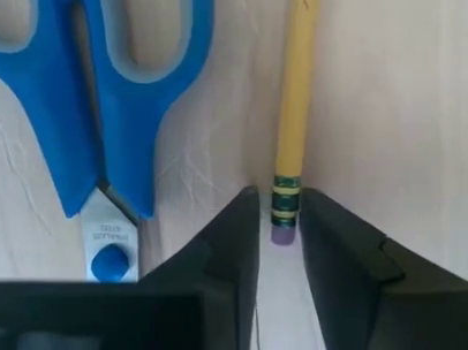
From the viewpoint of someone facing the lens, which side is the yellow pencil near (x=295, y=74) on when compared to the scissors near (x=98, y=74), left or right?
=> Left
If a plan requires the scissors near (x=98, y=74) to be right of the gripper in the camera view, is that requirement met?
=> No
